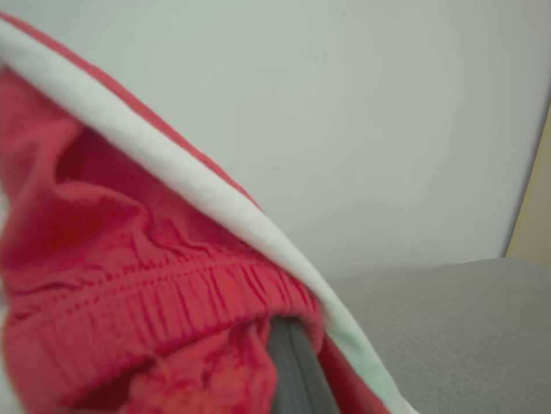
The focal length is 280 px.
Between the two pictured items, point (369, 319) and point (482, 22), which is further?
point (482, 22)

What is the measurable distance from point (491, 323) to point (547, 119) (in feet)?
3.092

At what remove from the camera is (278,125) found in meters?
0.720

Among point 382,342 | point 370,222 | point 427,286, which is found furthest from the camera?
point 370,222

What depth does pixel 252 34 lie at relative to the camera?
65.2cm

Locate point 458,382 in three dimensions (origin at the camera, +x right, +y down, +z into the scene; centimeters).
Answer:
(21.0, 20.1, 31.4)

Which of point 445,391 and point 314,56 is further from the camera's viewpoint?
point 314,56

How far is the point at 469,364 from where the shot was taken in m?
0.340

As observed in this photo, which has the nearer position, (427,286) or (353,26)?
(427,286)

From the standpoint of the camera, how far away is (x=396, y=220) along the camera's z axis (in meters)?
0.914

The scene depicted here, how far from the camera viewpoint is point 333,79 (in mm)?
742

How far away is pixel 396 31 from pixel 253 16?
1.256ft

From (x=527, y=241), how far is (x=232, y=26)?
119.0 centimetres

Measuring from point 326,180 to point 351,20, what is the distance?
0.390m

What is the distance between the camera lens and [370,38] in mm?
751

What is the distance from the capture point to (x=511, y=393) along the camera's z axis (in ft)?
0.984

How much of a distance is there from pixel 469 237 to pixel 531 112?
0.459 m

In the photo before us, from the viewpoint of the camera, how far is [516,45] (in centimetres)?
90.1

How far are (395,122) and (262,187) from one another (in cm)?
42.4

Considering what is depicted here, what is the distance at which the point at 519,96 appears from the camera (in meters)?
0.956

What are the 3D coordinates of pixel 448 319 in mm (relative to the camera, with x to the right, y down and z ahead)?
(264, 173, 431)

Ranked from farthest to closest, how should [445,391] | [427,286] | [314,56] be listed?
[314,56] → [427,286] → [445,391]

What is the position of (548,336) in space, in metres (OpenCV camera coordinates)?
(0.390, 0.184, 0.395)
